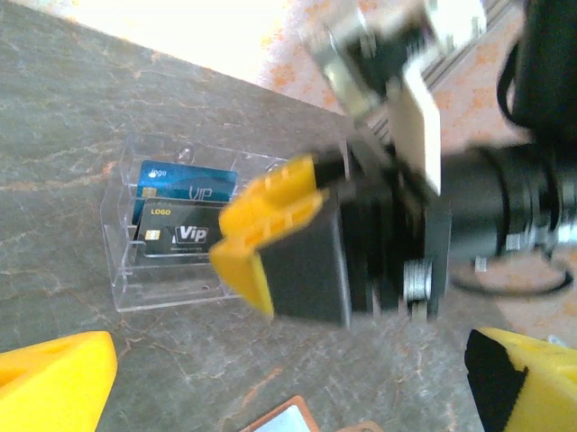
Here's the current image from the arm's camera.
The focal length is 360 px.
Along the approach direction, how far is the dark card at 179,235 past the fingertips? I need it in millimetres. Roughly 188 millimetres.
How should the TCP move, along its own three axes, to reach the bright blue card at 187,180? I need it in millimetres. Left: 84 millimetres, down: 28 millimetres and forward: 206 millimetres.
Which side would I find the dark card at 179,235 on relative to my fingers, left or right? Left.
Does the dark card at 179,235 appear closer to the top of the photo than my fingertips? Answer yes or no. Yes.
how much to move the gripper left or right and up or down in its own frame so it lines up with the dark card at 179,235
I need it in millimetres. Left: 91 millimetres and down: 70 millimetres.
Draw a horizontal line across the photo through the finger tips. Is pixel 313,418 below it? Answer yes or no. Yes.
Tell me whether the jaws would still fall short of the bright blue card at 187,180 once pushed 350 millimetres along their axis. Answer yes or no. No.
